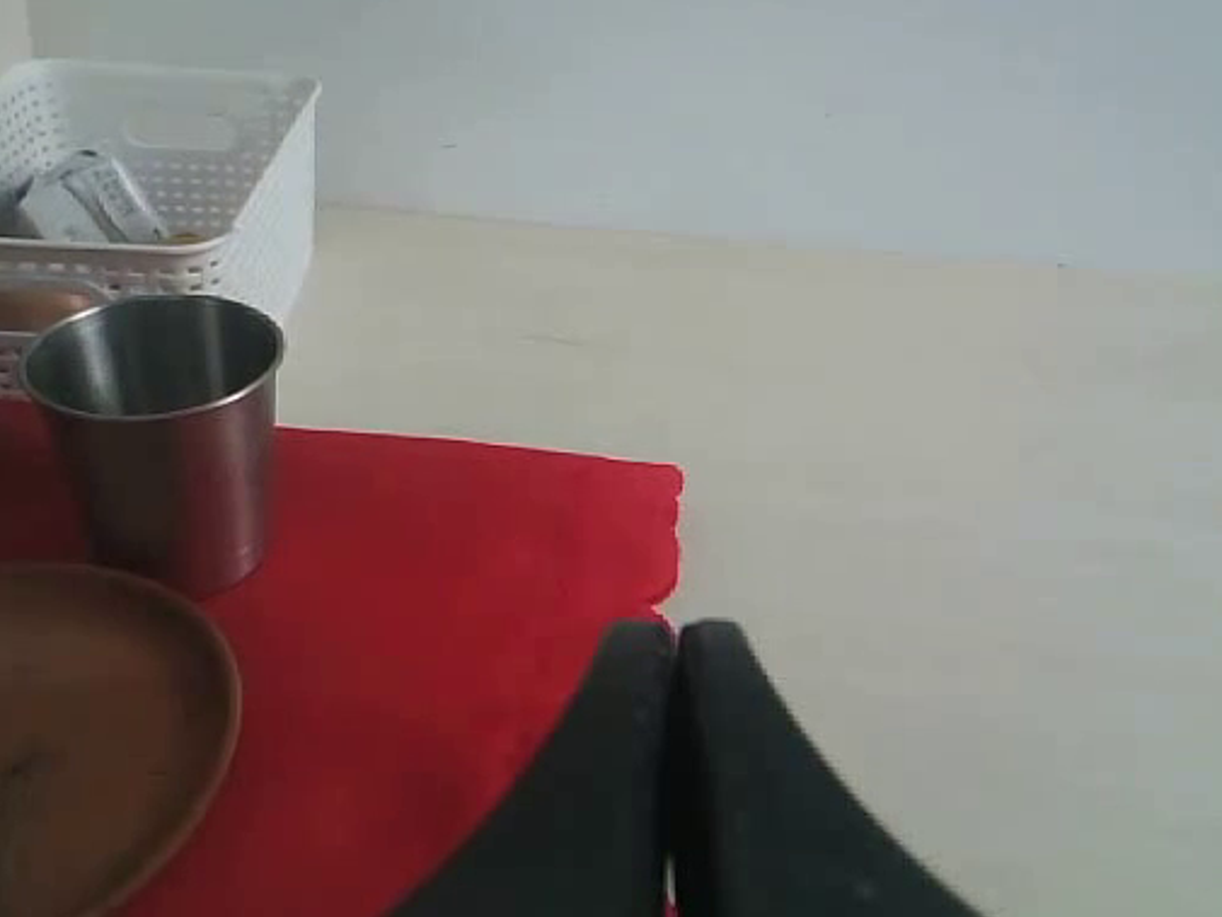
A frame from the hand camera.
[request] Suppose a toy car drives from the round brown plate @ (66, 695) straight to the photo's left side. Does it have to cross the middle of the photo?
[reply] No
[request] Where should a robot be, left or right of the cup, to pull it away from the side edge of the picture it's nearest?
[reply] Right
